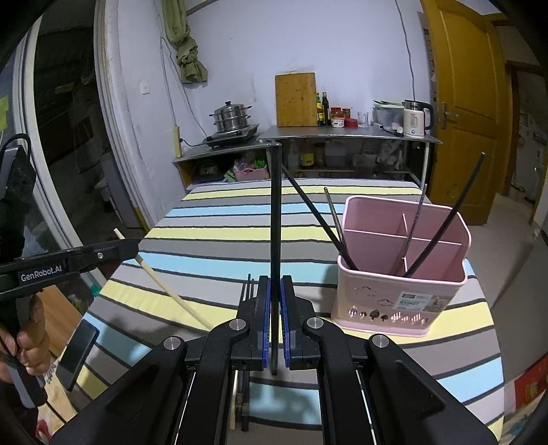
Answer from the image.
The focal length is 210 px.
| viewer distance to point x=339, y=340 | 6.8 cm |
| which farther point x=342, y=74 vs point x=243, y=288 | Point x=342, y=74 |
| the pink utensil basket at x=401, y=294 distance to camera | 17.5 cm |
| line length point x=411, y=315 to the pink utensil basket at x=401, y=294 | 4.7 cm |
